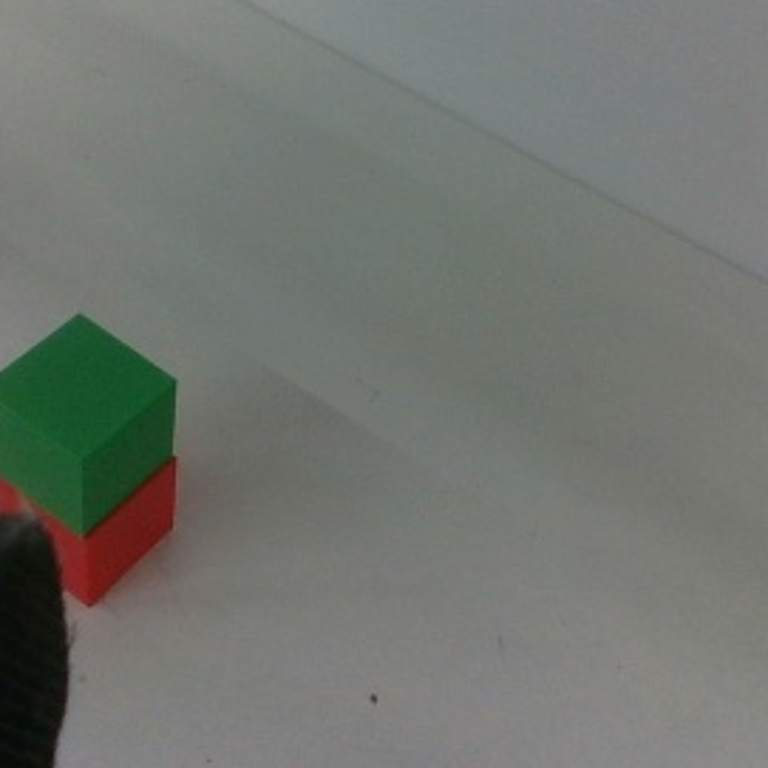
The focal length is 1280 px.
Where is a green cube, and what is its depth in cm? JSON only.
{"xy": [77, 409], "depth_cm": 46.3}
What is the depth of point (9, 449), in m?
0.48
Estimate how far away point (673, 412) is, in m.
0.65
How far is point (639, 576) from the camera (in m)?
0.57
